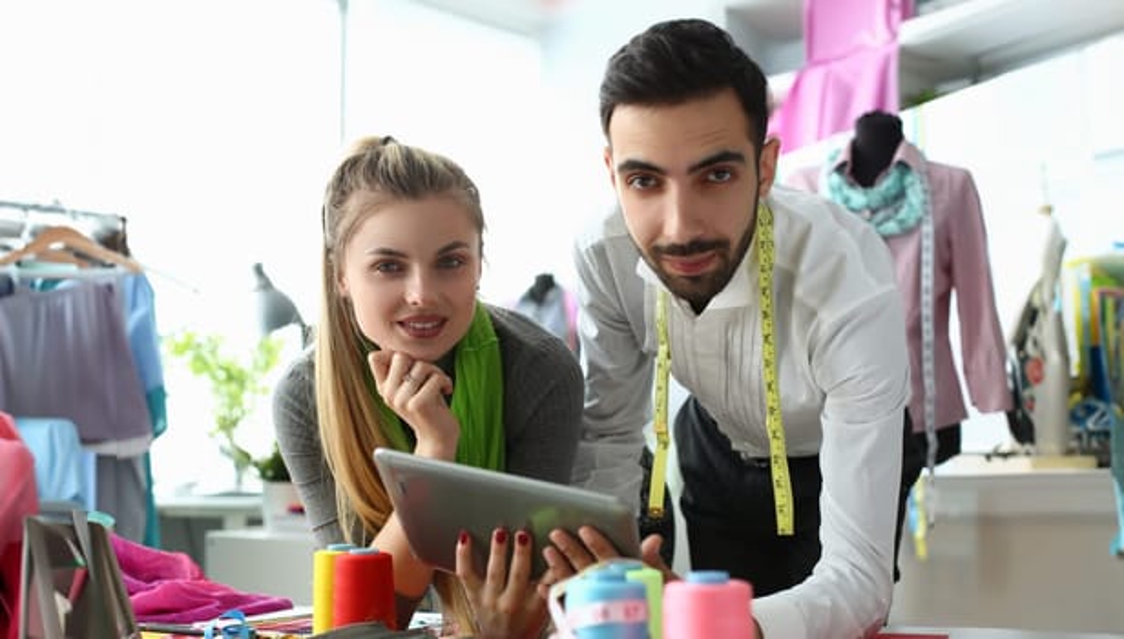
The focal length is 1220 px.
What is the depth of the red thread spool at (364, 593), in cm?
129.5
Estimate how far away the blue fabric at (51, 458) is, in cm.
309.0
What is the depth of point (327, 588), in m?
1.311
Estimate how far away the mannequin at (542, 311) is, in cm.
447.3
